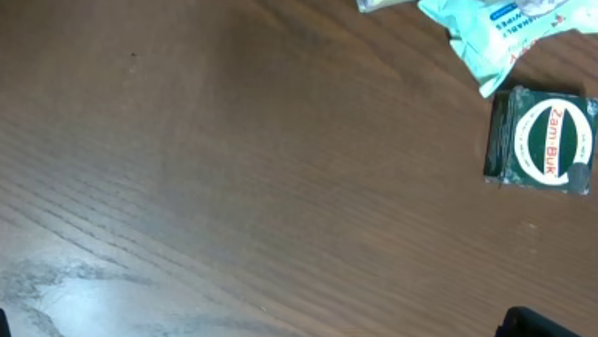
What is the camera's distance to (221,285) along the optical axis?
0.324 metres

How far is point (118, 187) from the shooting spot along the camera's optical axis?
0.307 meters

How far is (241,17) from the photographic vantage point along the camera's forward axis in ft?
1.045

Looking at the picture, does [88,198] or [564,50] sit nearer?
[88,198]

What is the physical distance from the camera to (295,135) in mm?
329

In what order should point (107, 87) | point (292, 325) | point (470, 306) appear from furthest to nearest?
point (470, 306)
point (292, 325)
point (107, 87)

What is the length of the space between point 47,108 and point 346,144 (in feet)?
0.631

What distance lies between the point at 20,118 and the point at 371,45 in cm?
22.9

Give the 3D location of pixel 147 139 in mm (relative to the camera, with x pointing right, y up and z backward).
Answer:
(-96, 18, -309)

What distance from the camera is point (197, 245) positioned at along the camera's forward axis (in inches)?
12.57

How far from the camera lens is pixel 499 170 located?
0.346 m

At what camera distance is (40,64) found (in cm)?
29.3

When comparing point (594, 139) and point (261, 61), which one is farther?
point (594, 139)

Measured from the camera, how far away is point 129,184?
308mm

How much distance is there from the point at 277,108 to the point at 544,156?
0.176 meters

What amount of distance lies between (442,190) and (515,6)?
0.407 feet

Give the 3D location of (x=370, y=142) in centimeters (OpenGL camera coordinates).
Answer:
(4.6, 1.7, -34.0)

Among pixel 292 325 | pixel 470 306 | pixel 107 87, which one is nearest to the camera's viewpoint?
pixel 107 87

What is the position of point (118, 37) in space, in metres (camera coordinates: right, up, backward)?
(-0.113, 0.082, -0.303)

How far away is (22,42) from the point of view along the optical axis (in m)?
0.290

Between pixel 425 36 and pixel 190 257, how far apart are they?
0.214 m

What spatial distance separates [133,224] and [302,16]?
0.173 meters

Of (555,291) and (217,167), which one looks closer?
(217,167)
